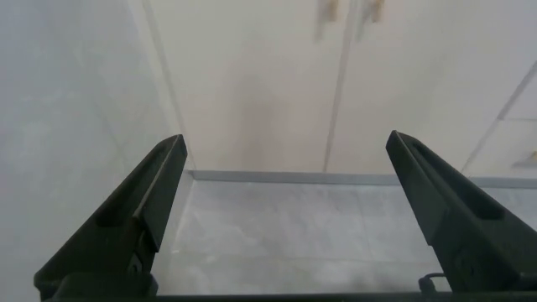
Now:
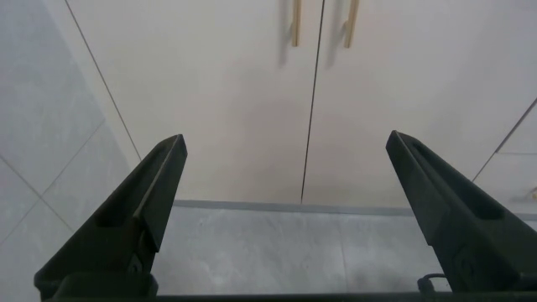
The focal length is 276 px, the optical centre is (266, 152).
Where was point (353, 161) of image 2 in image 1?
[374, 129]
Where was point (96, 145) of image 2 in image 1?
[153, 114]
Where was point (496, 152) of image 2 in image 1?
[500, 119]
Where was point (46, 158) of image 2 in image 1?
[122, 118]
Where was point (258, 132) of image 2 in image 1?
[292, 103]
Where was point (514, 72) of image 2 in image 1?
[516, 42]
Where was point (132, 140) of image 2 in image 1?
[180, 112]
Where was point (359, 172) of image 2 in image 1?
[379, 140]
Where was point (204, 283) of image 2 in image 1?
[239, 244]
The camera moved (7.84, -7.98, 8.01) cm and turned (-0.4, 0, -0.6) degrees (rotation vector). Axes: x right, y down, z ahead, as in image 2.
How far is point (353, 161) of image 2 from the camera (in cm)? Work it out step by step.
In image 1: (374, 129)
Lens distortion: small
With the camera's turn undone = (374, 129) rotated by (0.4, 0, 0.6) degrees = (374, 128)
Parallax in y = 128 - 161 = -33 px
Pixels from centre = 128 - 152 = -24 px
Depth = (focal length × move down - pixels from centre × move ahead) / parallax = (276 × (-7.98) - (-24) × 8.01) / (-33) = (-2202.48 - (-192.24)) / (-33) = -2010.24 / (-33) = 60.9 cm
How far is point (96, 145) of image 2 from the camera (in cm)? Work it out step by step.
In image 1: (153, 114)
Lens distortion: small
With the camera's turn undone = (153, 114) rotated by (0.4, 0, 0.6) degrees = (153, 111)
Parallax in x = 153 - 96 = 57 px
Pixels from centre = 153 - 266 = -113 px
Depth = (focal length × move right - pixels from centre × move ahead) / parallax = (276 × 7.84 - (-113) × 8.01) / 57 = (2163.84 - (-905.13)) / 57 = 3068.97 / 57 = 53.8 cm
